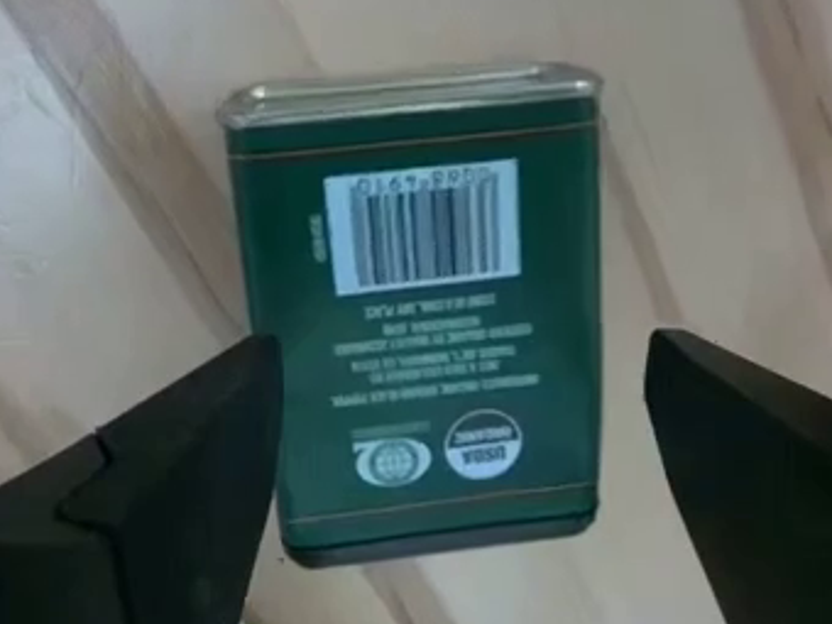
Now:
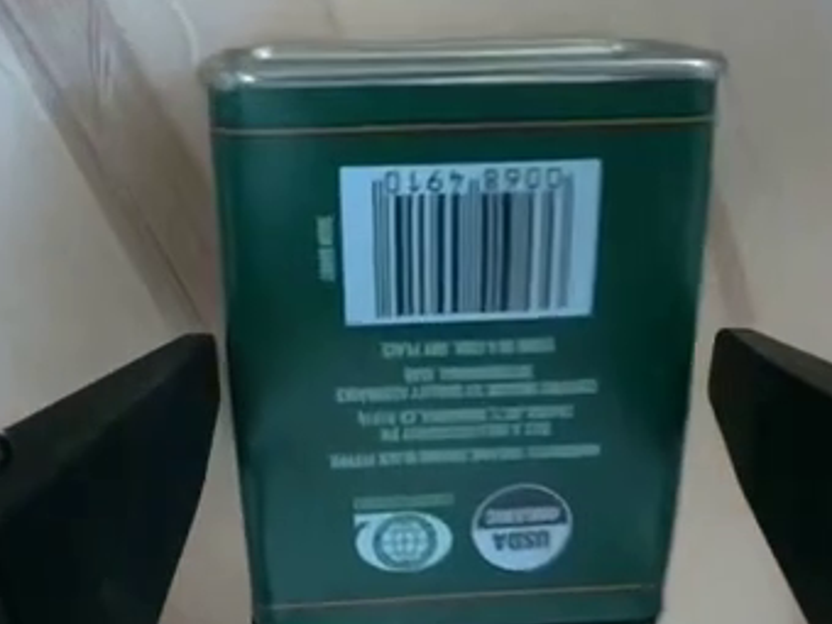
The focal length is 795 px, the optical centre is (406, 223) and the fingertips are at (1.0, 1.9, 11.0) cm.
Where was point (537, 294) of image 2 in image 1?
[477, 262]
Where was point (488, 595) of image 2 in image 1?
[461, 500]
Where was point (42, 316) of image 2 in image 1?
[94, 312]
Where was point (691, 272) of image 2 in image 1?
[592, 238]
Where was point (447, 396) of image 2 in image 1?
[418, 345]
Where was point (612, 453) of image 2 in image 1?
[548, 381]
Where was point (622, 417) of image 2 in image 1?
[553, 352]
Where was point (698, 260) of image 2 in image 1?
[597, 231]
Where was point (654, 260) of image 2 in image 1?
[563, 232]
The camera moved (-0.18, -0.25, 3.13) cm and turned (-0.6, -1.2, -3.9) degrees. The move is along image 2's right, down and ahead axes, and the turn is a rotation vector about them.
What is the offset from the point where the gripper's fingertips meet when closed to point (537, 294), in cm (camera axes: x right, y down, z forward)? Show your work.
Same point in image 1: (477, 262)
Lens distortion: small
Corrected for the turn = (477, 262) rotated by (0.6, 1.2, 3.9) degrees = (491, 259)
Parallax in x = 491 - 537 = -46 px
Pixels from centre = 491 - 406 = 85 px
Depth = (focal length * move right - pixels from centre * move ahead) / parallax = (795 * (-0.18) - 85 * 3.13) / (-46) = (-143.1 - 266.05) / (-46) = -409.15 / (-46) = 8.9 cm
Right of the camera = (x - centre x) * depth / focal length = (537 - 406) * 8.9 / 795 = 1.5 cm
Down from the camera = (y - centre y) * depth / focal length = (294 - 223) * 8.9 / 795 = 0.8 cm
Offset = (right, down, depth) - fingertips = (1.5, 0.8, 8.9) - (1.0, 1.9, 11.0) = (0.5, -1.1, -2.1) cm
If I closed now, would that point be between the fingertips? maybe
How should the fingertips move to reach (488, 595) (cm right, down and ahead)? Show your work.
Same point in image 1: (461, 500)
Lens distortion: small
Corrected for the turn = (461, 500) rotated by (0.6, 1.2, 3.9) degrees = (459, 495)
Parallax in y = 495 - 595 = -100 px
Pixels from centre = 495 - 223 = 272 px
Depth = (focal length * move down - pixels from centre * move ahead) / parallax = (795 * (-0.25) - 272 * 3.13) / (-100) = (-198.75 - 851.36) / (-100) = -1050.11 / (-100) = 10.5 cm
Right of the camera = (x - centre x) * depth / focal length = (488 - 406) * 10.5 / 795 = 1.1 cm
Down from the camera = (y - centre y) * depth / focal length = (595 - 223) * 10.5 / 795 = 4.9 cm
Offset = (right, down, depth) - fingertips = (1.1, 4.9, 10.5) - (1.0, 1.9, 11.0) = (0.1, 3.0, -0.5) cm
If I closed now, would that point be between the fingertips? no
